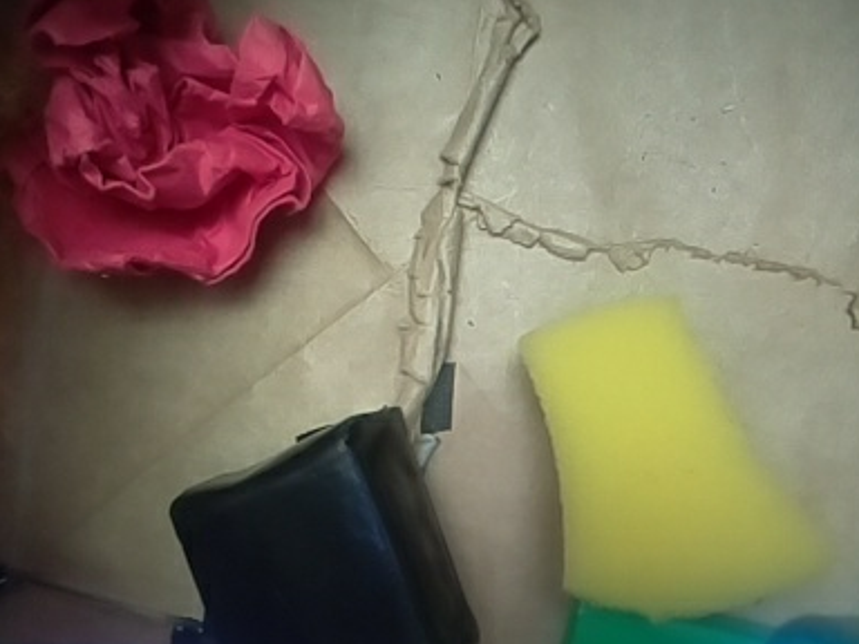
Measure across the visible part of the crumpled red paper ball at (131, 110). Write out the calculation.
Real size: about 4.7 cm
Edges: (29, 23), (263, 224)
Size in the image = sqrt((263 - 29)^2 + (224 - 23)^2) = 308 px
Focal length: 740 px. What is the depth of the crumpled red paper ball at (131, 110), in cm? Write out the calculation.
Distance from the camera = focal length * real size / size in the image = 740 * 4.7 / 308 = 11.3 cm
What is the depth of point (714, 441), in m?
0.122
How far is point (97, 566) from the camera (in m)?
0.166
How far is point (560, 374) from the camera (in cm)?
12.7
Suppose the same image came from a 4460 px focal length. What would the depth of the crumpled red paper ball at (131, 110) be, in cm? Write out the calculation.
Distance from the camera = focal length * real size / size in the image = 4460 * 4.7 / 308 = 68.1 cm
